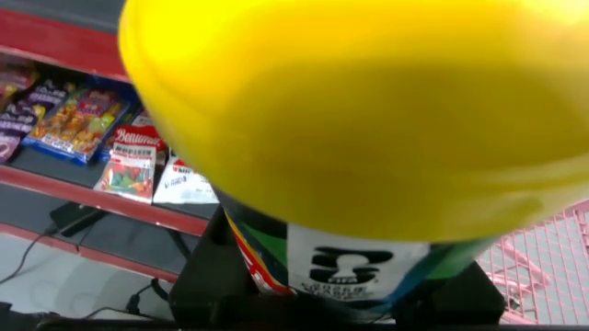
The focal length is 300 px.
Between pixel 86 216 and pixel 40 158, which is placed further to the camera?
pixel 86 216

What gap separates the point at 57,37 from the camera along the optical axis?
11.25 inches

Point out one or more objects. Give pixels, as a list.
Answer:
- held can (350, 119)
- pink wire cart (543, 275)

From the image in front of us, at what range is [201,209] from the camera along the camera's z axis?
2.078 ft

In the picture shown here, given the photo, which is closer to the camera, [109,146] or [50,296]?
[109,146]

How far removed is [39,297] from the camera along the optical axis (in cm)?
98.6

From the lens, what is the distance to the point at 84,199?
0.66 metres

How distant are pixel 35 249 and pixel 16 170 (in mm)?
565

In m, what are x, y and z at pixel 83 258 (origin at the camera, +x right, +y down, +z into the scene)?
(-0.723, 0.323, 1.043)

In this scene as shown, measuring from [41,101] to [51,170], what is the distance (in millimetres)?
211

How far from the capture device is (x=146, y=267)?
0.96 m

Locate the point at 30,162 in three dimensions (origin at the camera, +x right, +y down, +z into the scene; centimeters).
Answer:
(-57.4, -0.8, 66.3)

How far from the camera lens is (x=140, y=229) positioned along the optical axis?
100.6cm

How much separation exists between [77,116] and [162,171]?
25.7 cm

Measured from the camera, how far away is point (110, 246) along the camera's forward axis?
0.97m

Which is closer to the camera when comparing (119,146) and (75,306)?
(119,146)

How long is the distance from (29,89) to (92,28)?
694mm

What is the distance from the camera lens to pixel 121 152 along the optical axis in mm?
657
